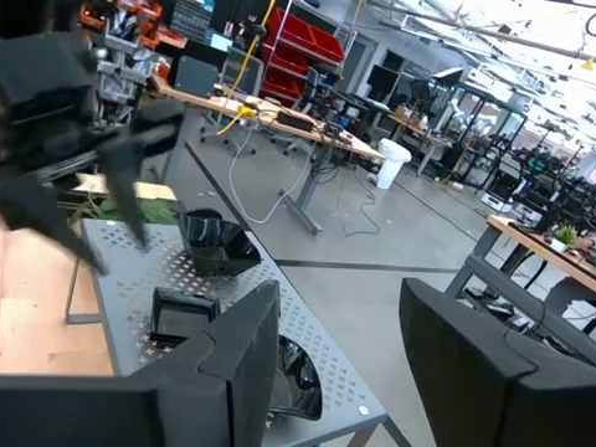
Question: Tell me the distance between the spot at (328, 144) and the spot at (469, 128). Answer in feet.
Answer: 10.4

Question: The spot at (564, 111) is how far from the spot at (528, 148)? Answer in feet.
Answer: 1.8

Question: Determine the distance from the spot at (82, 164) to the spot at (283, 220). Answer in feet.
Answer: 9.3

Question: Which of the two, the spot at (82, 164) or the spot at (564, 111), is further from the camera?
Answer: spot at (564, 111)

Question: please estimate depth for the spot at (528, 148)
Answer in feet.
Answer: 16.0

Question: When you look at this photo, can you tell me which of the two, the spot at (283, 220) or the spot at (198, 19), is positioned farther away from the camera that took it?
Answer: spot at (198, 19)

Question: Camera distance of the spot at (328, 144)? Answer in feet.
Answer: 9.3

